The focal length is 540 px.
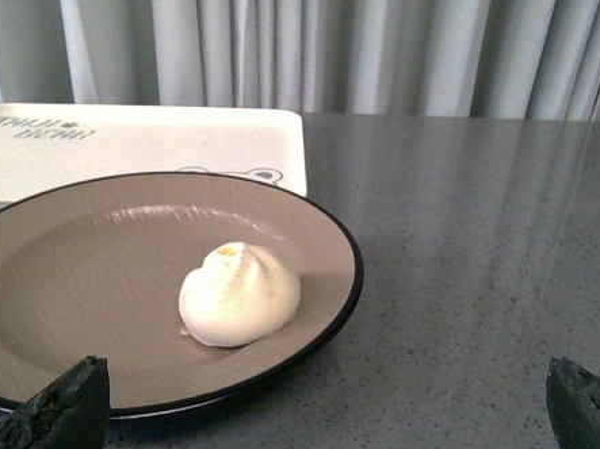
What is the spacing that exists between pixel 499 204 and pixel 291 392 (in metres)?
0.293

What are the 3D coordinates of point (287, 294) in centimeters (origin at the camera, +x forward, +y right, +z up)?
(24.1, -0.6, -3.1)

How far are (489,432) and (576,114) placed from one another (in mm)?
601

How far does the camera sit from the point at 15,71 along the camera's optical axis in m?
0.670

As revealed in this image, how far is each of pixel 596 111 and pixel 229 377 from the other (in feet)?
2.276

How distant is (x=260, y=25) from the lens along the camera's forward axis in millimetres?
652

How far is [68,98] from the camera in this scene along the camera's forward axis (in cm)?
72.8

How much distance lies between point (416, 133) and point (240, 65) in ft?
0.753

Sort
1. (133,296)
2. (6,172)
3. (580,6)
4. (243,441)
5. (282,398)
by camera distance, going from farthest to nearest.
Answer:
(580,6)
(6,172)
(133,296)
(282,398)
(243,441)

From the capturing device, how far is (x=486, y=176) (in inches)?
21.14

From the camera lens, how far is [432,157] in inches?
22.84

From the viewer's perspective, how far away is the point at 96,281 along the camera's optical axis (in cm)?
29.8

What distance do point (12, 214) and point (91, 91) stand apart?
1.363 ft

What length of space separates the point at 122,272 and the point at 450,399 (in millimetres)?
191

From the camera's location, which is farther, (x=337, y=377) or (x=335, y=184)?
(x=335, y=184)

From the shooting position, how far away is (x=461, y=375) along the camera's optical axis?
0.279 meters

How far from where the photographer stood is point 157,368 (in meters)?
0.248

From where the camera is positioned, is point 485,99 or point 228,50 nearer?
point 228,50

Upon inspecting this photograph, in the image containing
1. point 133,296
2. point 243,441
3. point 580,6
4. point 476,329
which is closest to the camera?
point 243,441

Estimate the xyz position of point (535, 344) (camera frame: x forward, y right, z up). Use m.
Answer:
(0.306, 0.133, -0.068)

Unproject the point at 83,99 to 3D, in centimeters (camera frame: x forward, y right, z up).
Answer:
(69.0, -28.0, 16.2)

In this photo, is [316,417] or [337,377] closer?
[316,417]

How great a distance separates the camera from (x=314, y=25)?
65.2 centimetres
